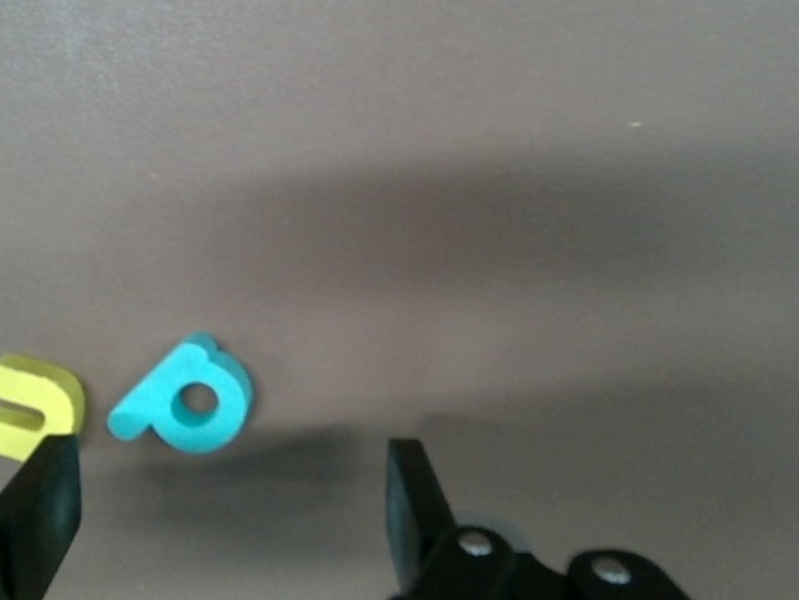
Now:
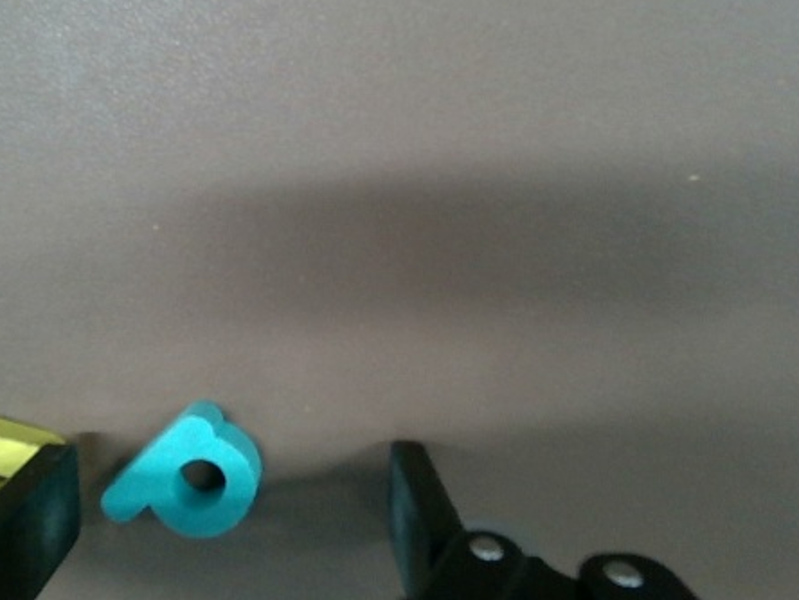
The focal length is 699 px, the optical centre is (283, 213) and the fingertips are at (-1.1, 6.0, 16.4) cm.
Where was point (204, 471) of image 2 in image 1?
[200, 392]
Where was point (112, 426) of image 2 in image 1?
[118, 355]
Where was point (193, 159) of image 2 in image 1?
[187, 114]
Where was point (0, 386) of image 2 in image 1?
[17, 322]
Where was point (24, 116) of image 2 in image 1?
[33, 76]
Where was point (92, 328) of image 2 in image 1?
[98, 269]
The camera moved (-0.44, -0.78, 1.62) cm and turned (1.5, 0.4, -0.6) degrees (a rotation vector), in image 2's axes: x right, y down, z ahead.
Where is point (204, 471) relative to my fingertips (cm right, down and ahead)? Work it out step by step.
Match in image 1: (200, 392)
Lens distortion: small
Without the rotation = (200, 392) rotated by (-1.5, -0.4, 0.6) degrees = (192, 411)
Disparity in y = 411 - 471 = -60 px
Pixels from centre = 411 - 213 = 198 px
Depth = (focal length * move down - pixels from centre * move ahead) / disparity = (699 * (-0.78) - 198 * 1.62) / (-60) = (-545.22 - 320.76) / (-60) = -865.98 / (-60) = 14.4 cm
Right of the camera = (x - centre x) * depth / focal length = (204 - 283) * 14.4 / 699 = -1.6 cm
Down from the camera = (y - centre y) * depth / focal length = (471 - 213) * 14.4 / 699 = 5.3 cm
From the fingertips = (right, down, depth) - fingertips = (-1.6, 5.3, 14.4) - (-1.1, 6.0, 16.4) = (-0.5, -0.7, -2.0) cm
Would closing now pinch that exact spot? yes
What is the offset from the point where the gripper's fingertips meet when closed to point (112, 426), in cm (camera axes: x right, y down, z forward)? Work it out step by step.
Match in image 1: (118, 355)
Lens distortion: small
Without the rotation = (118, 355) rotated by (-1.5, -0.4, 0.6) degrees = (110, 373)
Disparity in y = 373 - 426 = -53 px
Pixels from centre = 373 - 213 = 160 px
Depth = (focal length * move down - pixels from centre * move ahead) / disparity = (699 * (-0.78) - 160 * 1.62) / (-53) = (-545.22 - 259.2) / (-53) = -804.42 / (-53) = 15.2 cm
Right of the camera = (x - centre x) * depth / focal length = (112 - 283) * 15.2 / 699 = -3.7 cm
Down from the camera = (y - centre y) * depth / focal length = (426 - 213) * 15.2 / 699 = 4.6 cm
From the fingertips = (right, down, depth) - fingertips = (-3.7, 4.6, 15.2) - (-1.1, 6.0, 16.4) = (-2.6, -1.4, -1.2) cm
Would closing now pinch that exact spot? maybe
